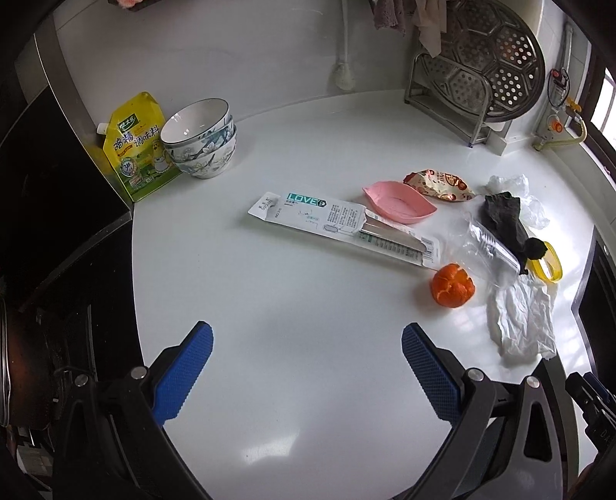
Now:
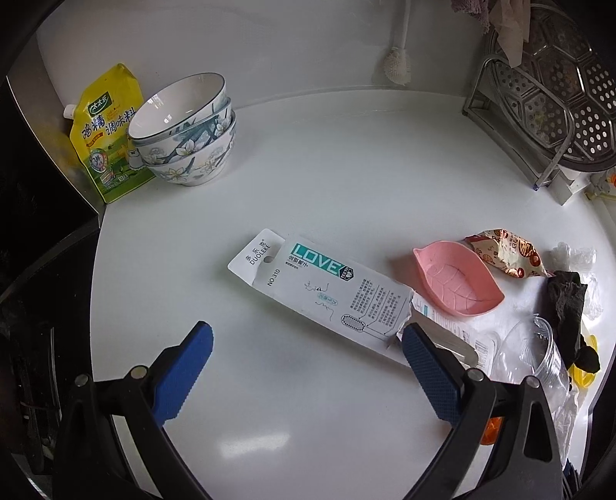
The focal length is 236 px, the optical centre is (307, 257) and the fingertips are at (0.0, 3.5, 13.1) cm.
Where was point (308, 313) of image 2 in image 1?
[302, 227]
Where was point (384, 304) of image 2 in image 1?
[347, 216]
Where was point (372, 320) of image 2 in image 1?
[342, 225]
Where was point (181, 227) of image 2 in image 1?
[206, 203]
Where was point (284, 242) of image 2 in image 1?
[280, 196]
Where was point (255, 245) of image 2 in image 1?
[262, 200]
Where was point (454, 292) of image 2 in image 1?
[399, 212]
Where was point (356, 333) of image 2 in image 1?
[334, 233]
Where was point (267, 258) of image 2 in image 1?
[272, 205]
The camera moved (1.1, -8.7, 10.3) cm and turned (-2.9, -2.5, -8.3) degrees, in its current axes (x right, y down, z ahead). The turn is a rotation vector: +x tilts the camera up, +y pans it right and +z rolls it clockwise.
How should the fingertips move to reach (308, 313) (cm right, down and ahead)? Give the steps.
In image 1: (302, 227)
Lens distortion: small
Without the rotation = (302, 227) rotated by (2.9, 2.5, 8.3) degrees = (318, 215)
Parallax in y = 215 - 313 = -98 px
Pixels from centre = 215 - 257 = -42 px
Depth = (focal length * move down - pixels from centre * move ahead) / parallax = (236 * (-8.7) - (-42) * 10.3) / (-98) = (-2053.2 - (-432.6)) / (-98) = -1620.6 / (-98) = 16.5 cm
Right of the camera = (x - centre x) * depth / focal length = (308 - 307) * 16.5 / 236 = 0.1 cm
Down from the camera = (y - centre y) * depth / focal length = (313 - 257) * 16.5 / 236 = 3.9 cm
From the fingertips = (right, down, depth) - fingertips = (0.1, 3.9, 16.5) - (0.0, 3.5, 13.1) = (0.1, 0.4, 3.4) cm
Between the fingers? no
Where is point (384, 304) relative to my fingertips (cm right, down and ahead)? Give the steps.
In image 1: (347, 216)
Lens distortion: small
Without the rotation = (347, 216) rotated by (2.9, 2.5, 8.3) degrees = (365, 210)
Parallax in y = 210 - 304 = -94 px
Pixels from centre = 210 - 257 = -47 px
Depth = (focal length * move down - pixels from centre * move ahead) / parallax = (236 * (-8.7) - (-47) * 10.3) / (-94) = (-2053.2 - (-484.1)) / (-94) = -1569.1 / (-94) = 16.7 cm
Right of the camera ~ 5.7 cm
Down from the camera ~ 3.5 cm
From the fingertips = (right, down, depth) - fingertips = (5.7, 3.5, 16.7) - (0.0, 3.5, 13.1) = (5.7, 0.0, 3.6) cm
Between the fingers? no
